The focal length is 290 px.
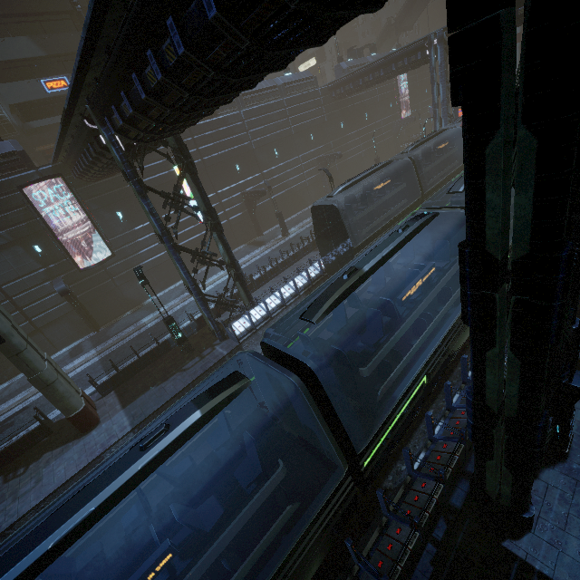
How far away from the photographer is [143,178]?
24453 millimetres

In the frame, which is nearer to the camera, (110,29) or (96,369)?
(110,29)

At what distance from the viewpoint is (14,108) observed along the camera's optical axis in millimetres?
26328

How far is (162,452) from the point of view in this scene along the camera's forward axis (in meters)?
4.72

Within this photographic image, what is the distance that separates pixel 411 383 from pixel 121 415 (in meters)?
13.1

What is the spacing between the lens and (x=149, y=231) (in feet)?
82.7

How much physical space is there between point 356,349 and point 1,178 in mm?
25444

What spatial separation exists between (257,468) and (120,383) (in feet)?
44.4

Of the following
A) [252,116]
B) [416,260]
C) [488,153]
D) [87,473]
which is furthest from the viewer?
[252,116]

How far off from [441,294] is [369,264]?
446 cm

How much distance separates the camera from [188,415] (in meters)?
5.09

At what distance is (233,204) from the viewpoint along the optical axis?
2997cm

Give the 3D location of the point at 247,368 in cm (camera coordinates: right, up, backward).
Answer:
(-207, -386, -1427)

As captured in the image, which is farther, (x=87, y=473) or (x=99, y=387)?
(x=99, y=387)

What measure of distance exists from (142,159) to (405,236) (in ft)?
36.5

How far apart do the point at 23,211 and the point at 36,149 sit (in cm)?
1424

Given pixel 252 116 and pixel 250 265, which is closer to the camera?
pixel 250 265

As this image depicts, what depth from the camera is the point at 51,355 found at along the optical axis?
878 inches

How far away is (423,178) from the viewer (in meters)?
24.2

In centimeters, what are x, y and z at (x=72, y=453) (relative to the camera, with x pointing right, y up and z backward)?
(-945, -709, -1258)

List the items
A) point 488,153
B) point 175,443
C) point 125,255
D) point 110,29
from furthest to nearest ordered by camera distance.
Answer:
point 125,255, point 110,29, point 175,443, point 488,153

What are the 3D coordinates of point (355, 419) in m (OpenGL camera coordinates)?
(1.86, -3.66, -8.23)

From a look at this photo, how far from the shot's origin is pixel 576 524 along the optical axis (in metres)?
6.09
